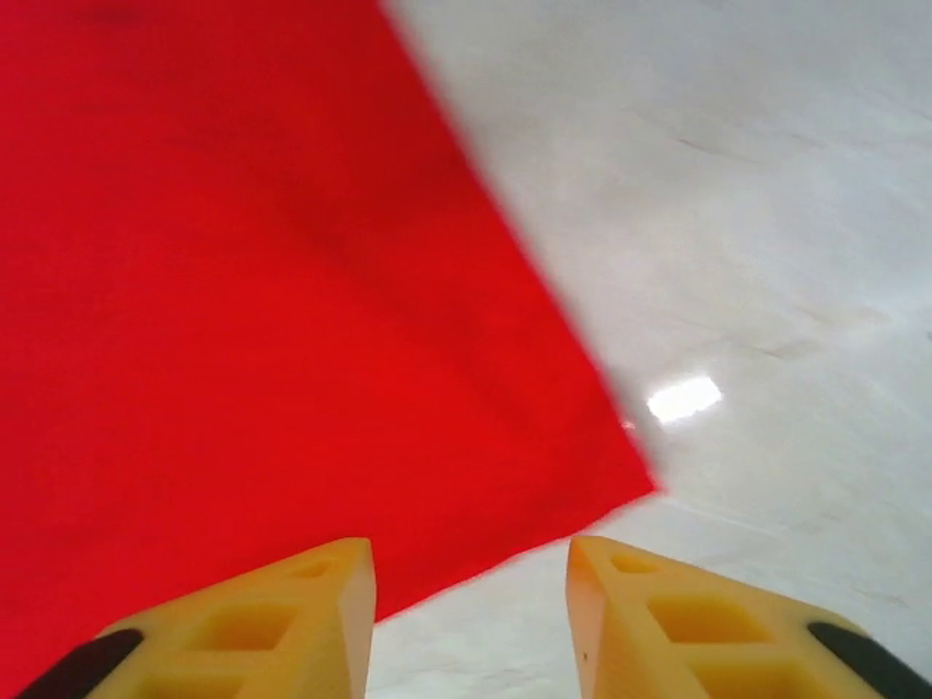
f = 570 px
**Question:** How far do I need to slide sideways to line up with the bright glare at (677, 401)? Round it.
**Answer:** 6 cm right, more or less.

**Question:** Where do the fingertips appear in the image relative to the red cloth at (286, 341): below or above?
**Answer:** The fingertips appear below the red cloth at (286, 341) in the image.

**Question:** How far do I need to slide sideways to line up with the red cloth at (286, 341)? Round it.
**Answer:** 5 cm left, more or less.

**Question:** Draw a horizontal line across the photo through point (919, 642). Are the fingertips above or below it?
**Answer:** The fingertips appear above point (919, 642) in the photo.

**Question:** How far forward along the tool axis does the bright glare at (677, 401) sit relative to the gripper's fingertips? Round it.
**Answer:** It's 7 cm.

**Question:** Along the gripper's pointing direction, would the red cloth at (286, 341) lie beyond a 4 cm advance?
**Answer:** Yes

